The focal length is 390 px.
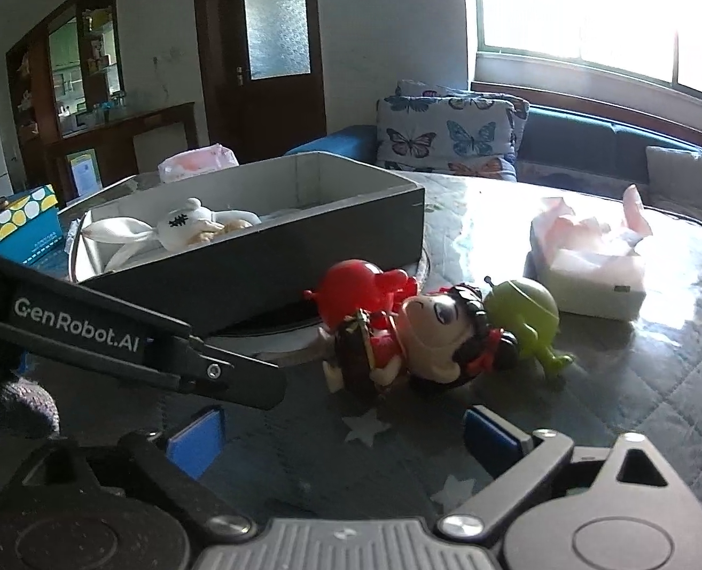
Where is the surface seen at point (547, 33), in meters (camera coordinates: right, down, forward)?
(1.303, -1.699, 2.004)

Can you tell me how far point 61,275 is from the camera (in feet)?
1.253

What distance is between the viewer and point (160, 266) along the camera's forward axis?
22.7 centimetres

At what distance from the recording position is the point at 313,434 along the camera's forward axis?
19.5 cm

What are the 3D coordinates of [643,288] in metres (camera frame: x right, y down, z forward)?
(0.219, -0.002, 0.238)

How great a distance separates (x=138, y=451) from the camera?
0.071 meters

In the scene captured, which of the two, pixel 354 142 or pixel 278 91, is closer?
pixel 354 142

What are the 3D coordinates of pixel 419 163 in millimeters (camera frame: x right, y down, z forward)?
(285, -511, 1596)

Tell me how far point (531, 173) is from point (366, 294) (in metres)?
1.730

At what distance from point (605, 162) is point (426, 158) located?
2.884 feet

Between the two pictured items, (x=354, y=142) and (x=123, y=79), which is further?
(x=123, y=79)

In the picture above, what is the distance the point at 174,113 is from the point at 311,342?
2599 millimetres

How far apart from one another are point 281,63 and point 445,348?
8.898ft

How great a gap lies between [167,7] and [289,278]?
285.4 cm

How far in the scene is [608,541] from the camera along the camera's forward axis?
0.041m

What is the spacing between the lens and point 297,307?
30.3cm

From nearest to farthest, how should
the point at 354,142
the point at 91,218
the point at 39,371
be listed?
the point at 39,371 < the point at 91,218 < the point at 354,142

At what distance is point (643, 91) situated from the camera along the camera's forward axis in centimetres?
176.0

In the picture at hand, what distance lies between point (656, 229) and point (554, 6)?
2500mm

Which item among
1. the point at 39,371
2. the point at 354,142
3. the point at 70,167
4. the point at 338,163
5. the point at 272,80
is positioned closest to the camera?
the point at 39,371

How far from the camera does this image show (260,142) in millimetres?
2502

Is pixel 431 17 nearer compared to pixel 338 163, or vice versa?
pixel 338 163

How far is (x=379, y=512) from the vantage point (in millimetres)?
153
